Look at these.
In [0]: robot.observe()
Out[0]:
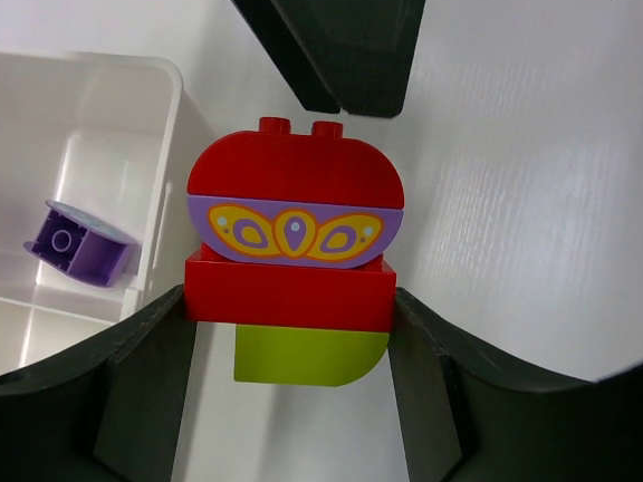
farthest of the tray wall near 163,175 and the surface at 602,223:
surface at 602,223
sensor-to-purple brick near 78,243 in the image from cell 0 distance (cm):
25.9
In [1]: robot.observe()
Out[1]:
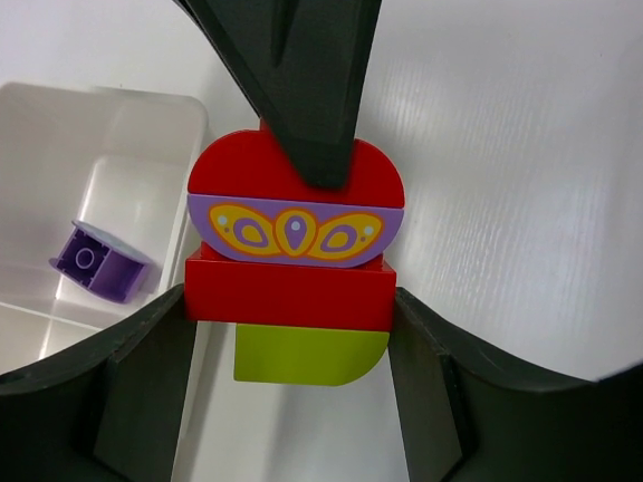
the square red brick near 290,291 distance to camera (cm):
12.9
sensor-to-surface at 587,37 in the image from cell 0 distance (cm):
26.5
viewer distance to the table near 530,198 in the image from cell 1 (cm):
28.2
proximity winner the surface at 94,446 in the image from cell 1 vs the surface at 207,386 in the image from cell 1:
surface at 94,446 in the image from cell 1
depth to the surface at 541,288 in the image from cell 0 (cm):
25.5
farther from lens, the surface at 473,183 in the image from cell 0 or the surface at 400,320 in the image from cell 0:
surface at 473,183 in the image from cell 0
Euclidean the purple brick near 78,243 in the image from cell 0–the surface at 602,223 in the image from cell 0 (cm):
30.9
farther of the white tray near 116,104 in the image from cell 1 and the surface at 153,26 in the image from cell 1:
surface at 153,26 in the image from cell 1
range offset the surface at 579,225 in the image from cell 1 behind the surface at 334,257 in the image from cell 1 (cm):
14.5
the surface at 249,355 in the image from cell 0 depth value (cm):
13.3
